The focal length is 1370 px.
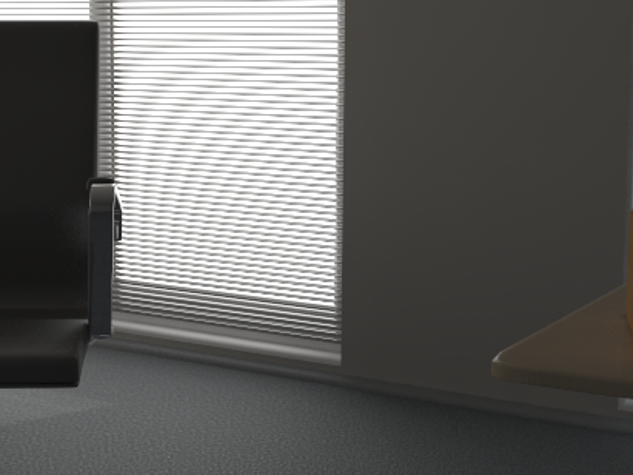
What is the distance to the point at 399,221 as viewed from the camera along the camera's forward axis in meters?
3.84

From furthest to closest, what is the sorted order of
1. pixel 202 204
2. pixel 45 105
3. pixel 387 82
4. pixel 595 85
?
pixel 202 204
pixel 387 82
pixel 595 85
pixel 45 105

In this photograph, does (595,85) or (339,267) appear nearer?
(595,85)

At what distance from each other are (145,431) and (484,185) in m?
1.11

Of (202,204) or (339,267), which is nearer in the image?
(339,267)

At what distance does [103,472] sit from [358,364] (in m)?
1.01

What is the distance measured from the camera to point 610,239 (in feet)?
11.7

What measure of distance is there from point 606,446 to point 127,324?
168cm

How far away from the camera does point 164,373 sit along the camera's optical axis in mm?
4063

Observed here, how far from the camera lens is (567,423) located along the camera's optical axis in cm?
365

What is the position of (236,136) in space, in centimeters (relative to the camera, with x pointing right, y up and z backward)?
(-25, 32, -427)

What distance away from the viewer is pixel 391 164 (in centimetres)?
382

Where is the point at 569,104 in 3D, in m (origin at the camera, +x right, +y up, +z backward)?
(0.64, 0.34, -3.56)

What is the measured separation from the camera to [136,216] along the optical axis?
4.35 metres

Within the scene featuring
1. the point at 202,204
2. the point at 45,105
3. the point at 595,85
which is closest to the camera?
the point at 45,105

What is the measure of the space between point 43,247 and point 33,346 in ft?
1.52

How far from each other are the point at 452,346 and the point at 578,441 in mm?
466

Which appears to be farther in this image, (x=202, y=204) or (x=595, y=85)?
(x=202, y=204)

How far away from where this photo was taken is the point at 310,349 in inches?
165

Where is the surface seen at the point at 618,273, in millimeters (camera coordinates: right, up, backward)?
(763, -90, -3563)

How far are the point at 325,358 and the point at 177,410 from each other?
0.57 meters

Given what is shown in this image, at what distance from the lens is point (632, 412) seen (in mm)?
3596

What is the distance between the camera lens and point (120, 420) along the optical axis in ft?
11.8
